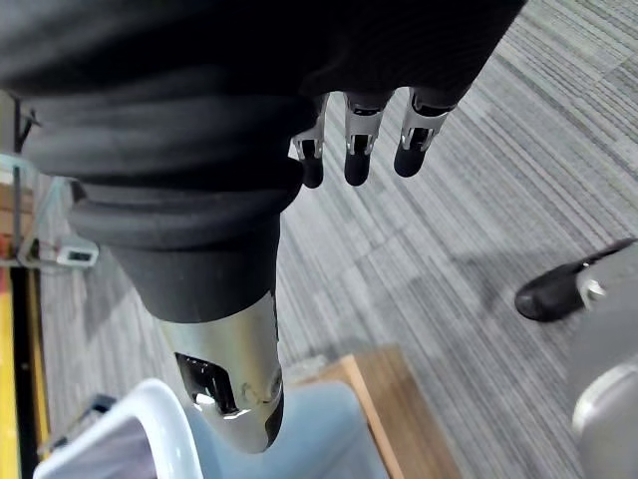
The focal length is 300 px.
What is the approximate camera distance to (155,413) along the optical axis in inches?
9.14

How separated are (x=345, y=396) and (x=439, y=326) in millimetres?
236

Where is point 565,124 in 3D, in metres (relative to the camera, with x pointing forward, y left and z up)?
(0.517, -0.440, 0.217)

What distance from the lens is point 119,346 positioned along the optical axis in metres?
1.250

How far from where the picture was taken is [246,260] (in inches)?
2.56

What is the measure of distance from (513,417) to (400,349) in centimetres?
20.7

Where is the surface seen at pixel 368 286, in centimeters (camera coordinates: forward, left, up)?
(67.0, -12.7, -8.2)

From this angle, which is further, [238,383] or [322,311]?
[322,311]

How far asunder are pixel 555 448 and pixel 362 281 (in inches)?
16.46

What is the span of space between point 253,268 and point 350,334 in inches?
25.51

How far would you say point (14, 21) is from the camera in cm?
4.1

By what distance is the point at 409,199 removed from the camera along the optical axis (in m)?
0.645

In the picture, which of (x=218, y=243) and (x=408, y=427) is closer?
(x=218, y=243)

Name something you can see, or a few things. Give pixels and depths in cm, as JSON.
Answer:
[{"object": "grey carpet", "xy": [448, 269], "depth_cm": 58.4}]

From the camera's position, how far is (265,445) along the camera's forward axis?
111 millimetres

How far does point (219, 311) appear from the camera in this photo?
69 millimetres

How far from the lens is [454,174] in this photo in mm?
604

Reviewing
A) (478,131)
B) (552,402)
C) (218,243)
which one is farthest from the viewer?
(478,131)
